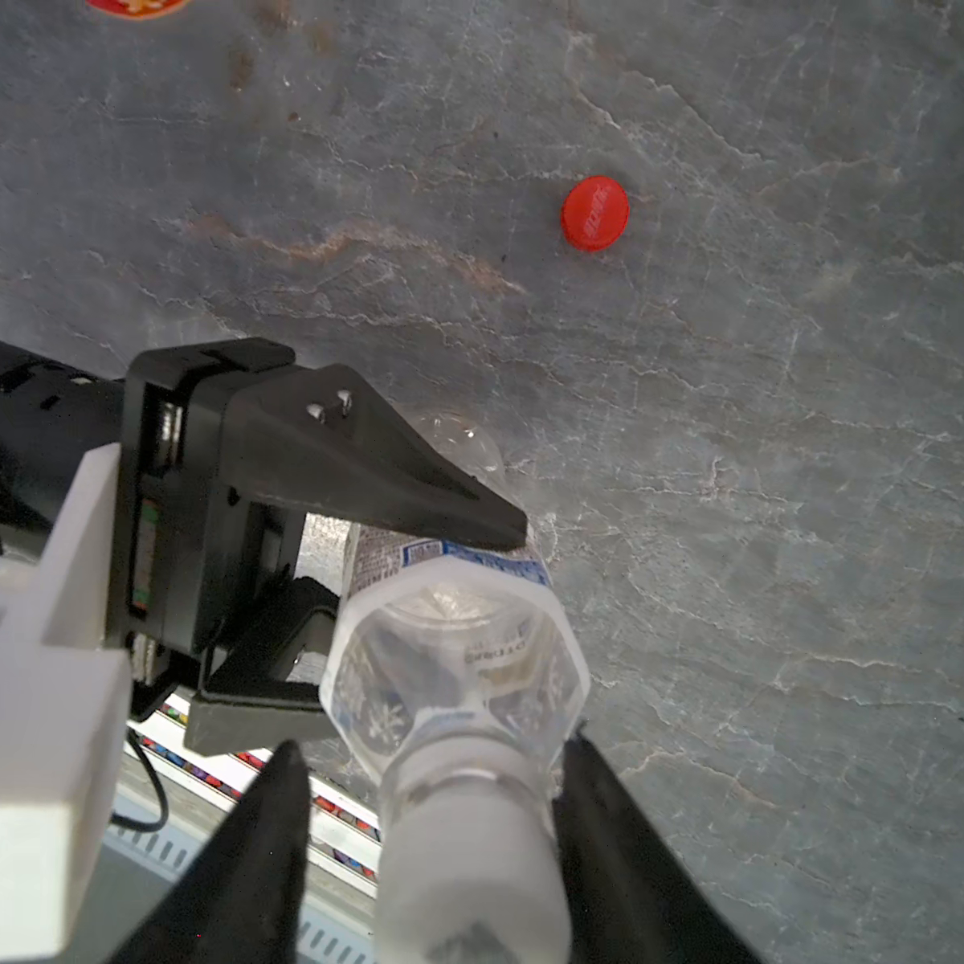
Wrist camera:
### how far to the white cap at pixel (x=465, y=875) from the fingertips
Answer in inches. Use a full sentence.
Right now, the white cap at pixel (x=465, y=875) is 0.9 inches from the gripper tips.

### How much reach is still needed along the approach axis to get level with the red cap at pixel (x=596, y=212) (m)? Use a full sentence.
Along the tool axis, the red cap at pixel (x=596, y=212) sits beyond the tool tip by 0.206 meters.

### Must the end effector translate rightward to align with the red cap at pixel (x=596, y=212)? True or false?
True.

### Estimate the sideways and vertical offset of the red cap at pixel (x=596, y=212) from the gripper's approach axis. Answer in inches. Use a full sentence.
The alignment correction needed for the red cap at pixel (x=596, y=212) in the gripper's own frame is 2.9 inches right and 3.0 inches up.

